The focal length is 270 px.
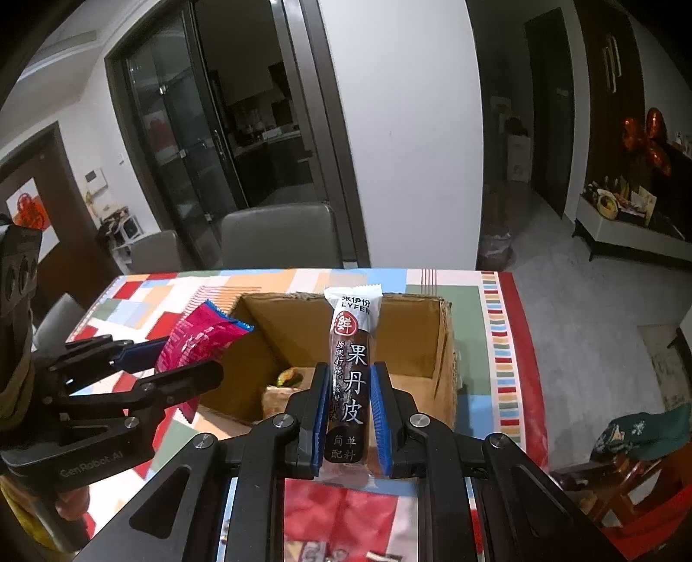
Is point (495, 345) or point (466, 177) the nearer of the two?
point (495, 345)

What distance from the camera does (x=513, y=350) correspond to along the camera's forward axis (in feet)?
1.098

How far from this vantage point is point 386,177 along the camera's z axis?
111.9 cm

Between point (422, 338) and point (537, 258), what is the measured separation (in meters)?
1.773

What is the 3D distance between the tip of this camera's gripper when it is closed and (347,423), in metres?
0.033

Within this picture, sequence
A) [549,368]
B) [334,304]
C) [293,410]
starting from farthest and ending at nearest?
1. [549,368]
2. [334,304]
3. [293,410]

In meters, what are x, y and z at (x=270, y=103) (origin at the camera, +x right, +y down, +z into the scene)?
(-1.071, -2.632, 2.780)

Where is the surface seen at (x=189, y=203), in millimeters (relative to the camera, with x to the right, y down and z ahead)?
(-1130, -664, 1552)

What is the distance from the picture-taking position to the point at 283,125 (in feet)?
9.298

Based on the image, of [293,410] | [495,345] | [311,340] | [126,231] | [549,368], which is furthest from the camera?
[126,231]

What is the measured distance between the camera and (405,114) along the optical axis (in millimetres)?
891

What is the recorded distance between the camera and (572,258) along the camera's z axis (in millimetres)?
1442

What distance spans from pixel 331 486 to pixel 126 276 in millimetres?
1134

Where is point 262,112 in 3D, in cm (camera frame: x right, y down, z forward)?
(-120.9, -256.1, 289.0)

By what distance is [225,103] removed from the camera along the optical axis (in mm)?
2599

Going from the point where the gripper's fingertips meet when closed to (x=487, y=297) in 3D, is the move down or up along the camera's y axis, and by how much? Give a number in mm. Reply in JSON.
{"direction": "up", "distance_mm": 38}

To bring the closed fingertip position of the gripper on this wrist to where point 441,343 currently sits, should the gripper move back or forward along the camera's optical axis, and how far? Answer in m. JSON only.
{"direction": "forward", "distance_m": 0.123}

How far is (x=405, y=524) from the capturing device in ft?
0.670

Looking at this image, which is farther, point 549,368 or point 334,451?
point 549,368

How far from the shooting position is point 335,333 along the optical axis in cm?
12.7

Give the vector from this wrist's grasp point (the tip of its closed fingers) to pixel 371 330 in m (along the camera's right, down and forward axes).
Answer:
(0.010, -0.021, 0.002)

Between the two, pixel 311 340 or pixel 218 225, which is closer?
pixel 311 340

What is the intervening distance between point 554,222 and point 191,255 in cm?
310.0

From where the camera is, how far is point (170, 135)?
1.179 m

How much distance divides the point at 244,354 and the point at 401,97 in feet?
3.560

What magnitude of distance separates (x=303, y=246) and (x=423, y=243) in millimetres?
874

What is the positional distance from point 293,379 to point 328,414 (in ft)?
0.879
